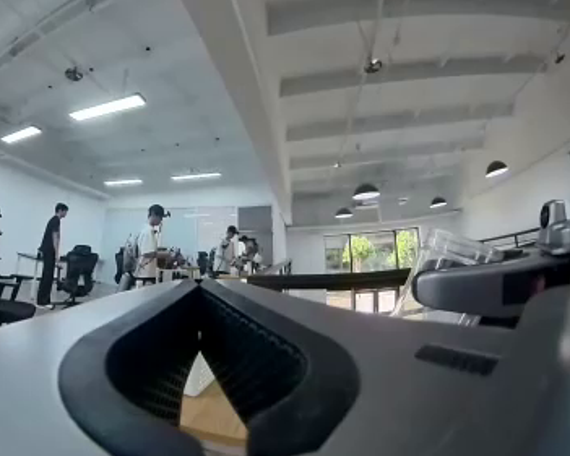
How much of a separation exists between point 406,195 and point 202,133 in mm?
5874

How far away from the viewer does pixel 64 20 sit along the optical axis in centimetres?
126.6

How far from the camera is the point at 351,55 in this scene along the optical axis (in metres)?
3.159

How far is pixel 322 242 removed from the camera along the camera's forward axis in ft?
22.780

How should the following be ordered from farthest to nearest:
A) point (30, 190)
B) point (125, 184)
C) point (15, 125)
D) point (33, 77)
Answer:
point (125, 184) → point (30, 190) → point (15, 125) → point (33, 77)

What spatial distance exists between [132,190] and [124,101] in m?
4.848

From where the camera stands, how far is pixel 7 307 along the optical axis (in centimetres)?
128.6

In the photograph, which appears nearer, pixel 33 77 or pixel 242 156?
pixel 33 77

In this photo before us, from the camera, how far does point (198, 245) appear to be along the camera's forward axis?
626.8 centimetres

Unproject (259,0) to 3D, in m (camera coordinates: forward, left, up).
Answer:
(1.839, 0.090, 2.257)

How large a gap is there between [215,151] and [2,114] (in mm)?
5180

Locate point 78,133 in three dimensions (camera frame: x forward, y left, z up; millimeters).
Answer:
(4000, 4667, 2006)

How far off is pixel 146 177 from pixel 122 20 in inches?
203.23

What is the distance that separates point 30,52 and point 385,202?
8522mm

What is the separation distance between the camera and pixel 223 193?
6425 mm

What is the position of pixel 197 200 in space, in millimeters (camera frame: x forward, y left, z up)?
(6350, 2333, 695)

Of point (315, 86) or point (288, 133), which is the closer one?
point (315, 86)

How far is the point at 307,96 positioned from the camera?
4066mm

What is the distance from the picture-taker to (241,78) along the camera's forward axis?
4.252 feet

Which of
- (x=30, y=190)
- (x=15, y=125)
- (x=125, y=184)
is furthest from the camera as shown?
(x=125, y=184)

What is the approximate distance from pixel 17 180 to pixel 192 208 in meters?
4.568

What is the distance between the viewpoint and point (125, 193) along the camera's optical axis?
605.4 cm

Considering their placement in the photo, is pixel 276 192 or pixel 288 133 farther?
pixel 288 133
